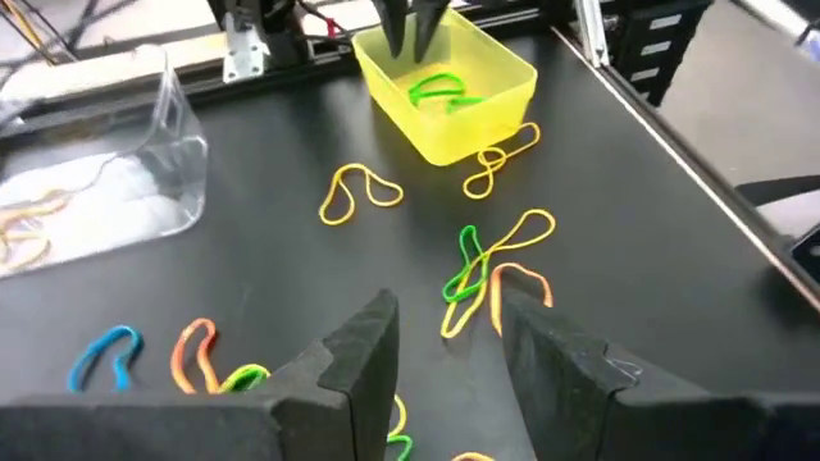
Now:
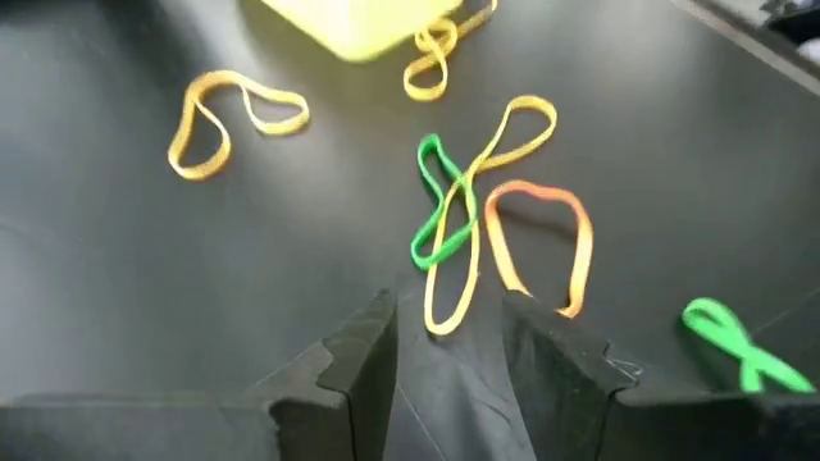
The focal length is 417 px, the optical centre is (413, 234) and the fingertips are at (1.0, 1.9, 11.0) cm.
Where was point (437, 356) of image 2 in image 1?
[448, 359]
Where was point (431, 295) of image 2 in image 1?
[449, 318]
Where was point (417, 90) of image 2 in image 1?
[471, 191]
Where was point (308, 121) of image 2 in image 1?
[401, 199]
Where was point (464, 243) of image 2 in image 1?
[475, 292]
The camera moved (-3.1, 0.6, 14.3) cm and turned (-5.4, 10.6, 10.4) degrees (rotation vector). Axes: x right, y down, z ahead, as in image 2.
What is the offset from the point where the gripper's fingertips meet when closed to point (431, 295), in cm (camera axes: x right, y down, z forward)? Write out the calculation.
Same point in image 1: (449, 318)
Lens distortion: small
Corrected for the turn = (449, 318) rotated by (5.4, -10.6, -10.4) degrees = (383, 277)
Parallax in x = 383 - 431 = -48 px
Pixels from centre = 383 - 413 = -30 px
Depth = (focal length * move right - pixels from centre * move ahead) / parallax = (417 * (-3.1) - (-30) * 14.3) / (-48) = (-1292.7 - (-429)) / (-48) = -863.7 / (-48) = 18.0 cm
Right of the camera = (x - centre x) * depth / focal length = (431 - 413) * 18.0 / 417 = 0.8 cm
Down from the camera = (y - centre y) * depth / focal length = (295 - 234) * 18.0 / 417 = 2.6 cm
Offset = (right, down, depth) - fingertips = (0.8, 2.6, 18.0) - (1.0, 1.9, 11.0) = (-0.2, 0.7, 7.0) cm
Would closing now pinch that exact spot? no
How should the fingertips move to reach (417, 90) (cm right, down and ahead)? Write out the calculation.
Same point in image 1: (471, 191)
Lens distortion: small
Corrected for the turn = (471, 191) rotated by (5.4, -10.6, -10.4) degrees = (382, 148)
Parallax in y = 148 - 90 = 58 px
Pixels from centre = 148 - 234 = -86 px
Depth = (focal length * move down - pixels from centre * move ahead) / parallax = (417 * 0.6 - (-86) * 14.3) / 58 = (250.2 - (-1229.8)) / 58 = 1480 / 58 = 25.5 cm
Right of the camera = (x - centre x) * depth / focal length = (417 - 413) * 25.5 / 417 = 0.2 cm
Down from the camera = (y - centre y) * depth / focal length = (90 - 234) * 25.5 / 417 = -8.8 cm
Offset = (right, down, depth) - fingertips = (0.2, -8.8, 25.5) - (1.0, 1.9, 11.0) = (-0.8, -10.7, 14.5) cm
Would closing now pinch that exact spot? no
